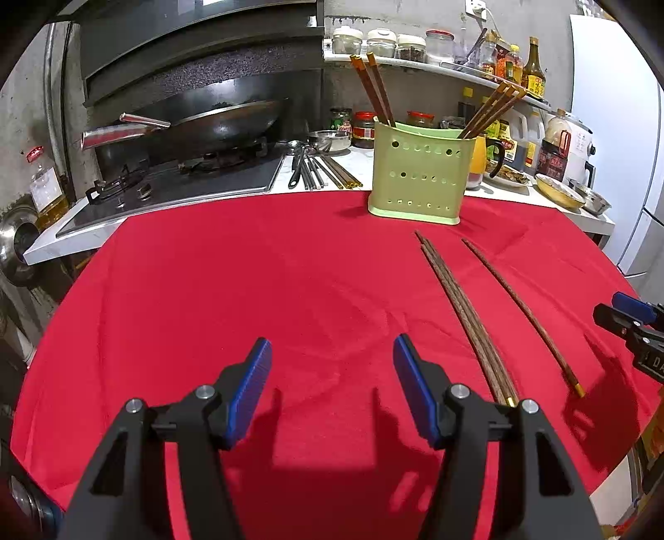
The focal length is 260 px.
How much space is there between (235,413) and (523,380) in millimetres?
216

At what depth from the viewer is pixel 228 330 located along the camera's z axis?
0.676 feet

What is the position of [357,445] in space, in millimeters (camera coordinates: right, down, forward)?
(17, 105, 137)

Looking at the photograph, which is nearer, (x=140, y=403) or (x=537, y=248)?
(x=140, y=403)

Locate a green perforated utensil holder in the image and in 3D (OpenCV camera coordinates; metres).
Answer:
[421,179], at (0.120, -0.133, 0.306)

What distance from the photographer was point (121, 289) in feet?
0.79

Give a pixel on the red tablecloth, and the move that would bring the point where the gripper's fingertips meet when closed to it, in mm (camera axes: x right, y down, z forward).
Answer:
(249, 291), offset (-80, -24, 111)

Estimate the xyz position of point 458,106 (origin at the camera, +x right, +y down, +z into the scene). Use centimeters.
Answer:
(42.7, -58.0, 63.5)

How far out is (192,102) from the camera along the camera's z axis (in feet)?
1.92

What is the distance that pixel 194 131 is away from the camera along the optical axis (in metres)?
0.39

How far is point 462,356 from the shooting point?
0.18m

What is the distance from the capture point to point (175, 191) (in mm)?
455

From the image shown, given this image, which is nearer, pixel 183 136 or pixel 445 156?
pixel 445 156

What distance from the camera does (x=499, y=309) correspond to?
0.22 meters

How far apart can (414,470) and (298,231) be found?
0.28 m

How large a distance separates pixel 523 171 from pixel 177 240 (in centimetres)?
104.9

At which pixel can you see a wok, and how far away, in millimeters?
[224,125], 408 millimeters

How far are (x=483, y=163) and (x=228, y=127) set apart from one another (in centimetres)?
52.7

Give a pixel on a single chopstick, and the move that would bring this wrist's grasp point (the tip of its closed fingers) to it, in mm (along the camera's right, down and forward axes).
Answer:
[519,308], offset (200, -5, 87)

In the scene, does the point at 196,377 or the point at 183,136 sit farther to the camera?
the point at 183,136

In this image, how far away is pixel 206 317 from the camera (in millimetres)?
216
